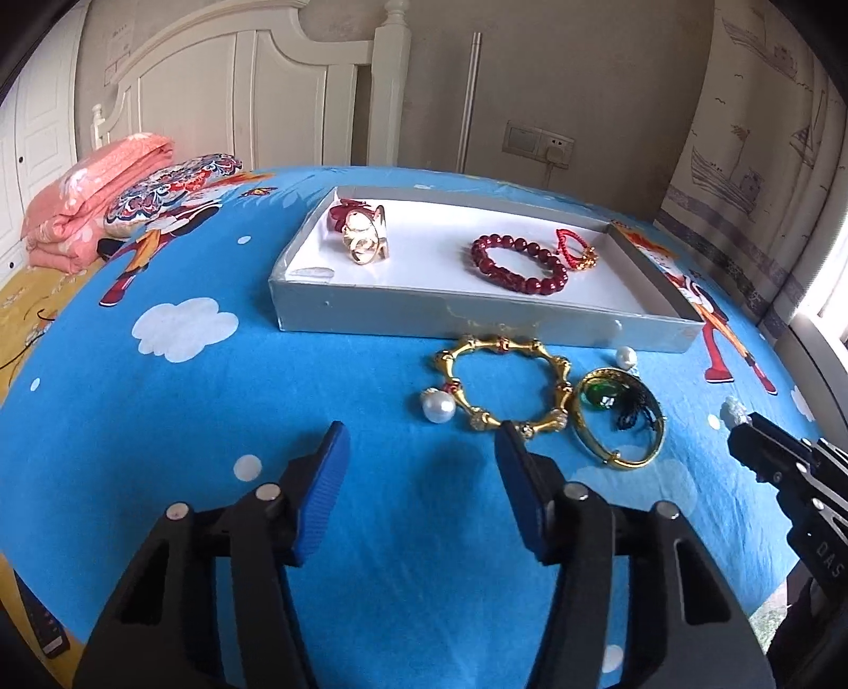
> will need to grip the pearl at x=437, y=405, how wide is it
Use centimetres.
1.4cm
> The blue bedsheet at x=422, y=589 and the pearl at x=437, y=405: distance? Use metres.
0.074m
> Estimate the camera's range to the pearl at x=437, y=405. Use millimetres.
135mm
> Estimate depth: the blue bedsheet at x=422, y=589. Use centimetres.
8.8cm
